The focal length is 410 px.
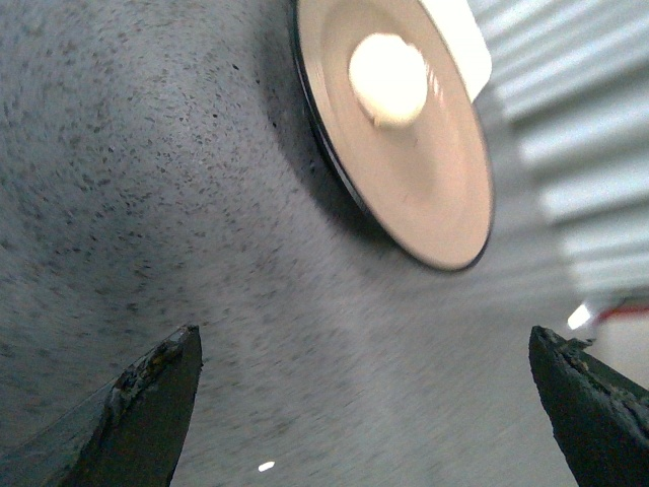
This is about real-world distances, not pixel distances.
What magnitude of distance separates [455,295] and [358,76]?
226 millimetres

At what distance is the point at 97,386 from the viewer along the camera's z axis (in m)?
0.135

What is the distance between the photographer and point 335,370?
23.2cm

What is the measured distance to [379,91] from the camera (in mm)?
248

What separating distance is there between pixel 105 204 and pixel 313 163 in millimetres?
132

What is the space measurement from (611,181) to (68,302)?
28.24 inches

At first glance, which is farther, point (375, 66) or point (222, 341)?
point (375, 66)

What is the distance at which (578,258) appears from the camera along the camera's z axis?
0.690 meters

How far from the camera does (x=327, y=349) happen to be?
23.0cm

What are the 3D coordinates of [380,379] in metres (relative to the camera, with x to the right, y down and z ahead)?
(0.037, 0.086, 0.264)

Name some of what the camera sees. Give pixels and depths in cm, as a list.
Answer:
- bun [387,80]: 24.8 cm
- plate [431,194]: 32.0 cm

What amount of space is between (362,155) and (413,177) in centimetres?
6.2

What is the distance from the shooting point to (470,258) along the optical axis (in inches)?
11.98

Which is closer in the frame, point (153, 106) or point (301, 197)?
point (153, 106)

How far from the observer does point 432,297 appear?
34.6 cm

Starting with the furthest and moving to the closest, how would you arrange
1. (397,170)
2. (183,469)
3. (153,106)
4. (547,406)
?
(397,170)
(153,106)
(183,469)
(547,406)

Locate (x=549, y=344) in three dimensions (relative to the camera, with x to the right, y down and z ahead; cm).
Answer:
(5.2, 2.2, 9.3)

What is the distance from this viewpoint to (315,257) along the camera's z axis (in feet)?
0.780
